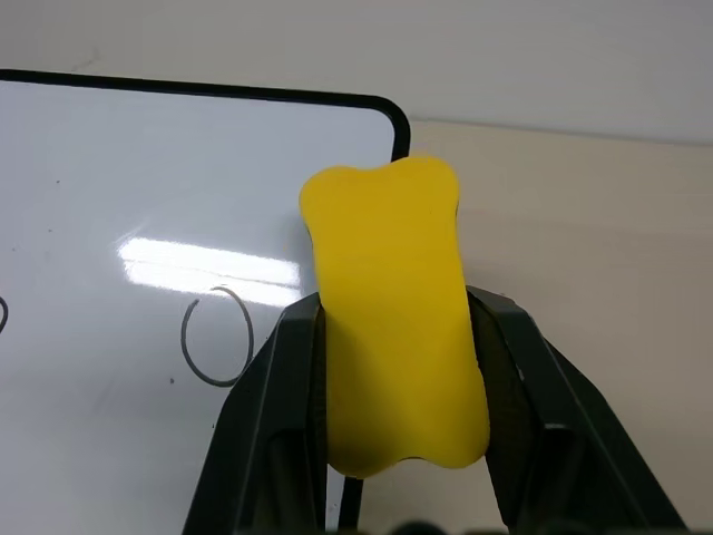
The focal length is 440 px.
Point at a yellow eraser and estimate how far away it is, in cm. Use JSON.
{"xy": [404, 379], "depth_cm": 8.4}
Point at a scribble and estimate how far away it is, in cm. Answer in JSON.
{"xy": [204, 378], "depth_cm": 13.2}
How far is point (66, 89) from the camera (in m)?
0.16
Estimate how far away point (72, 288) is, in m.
0.14
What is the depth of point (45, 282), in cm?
14.2
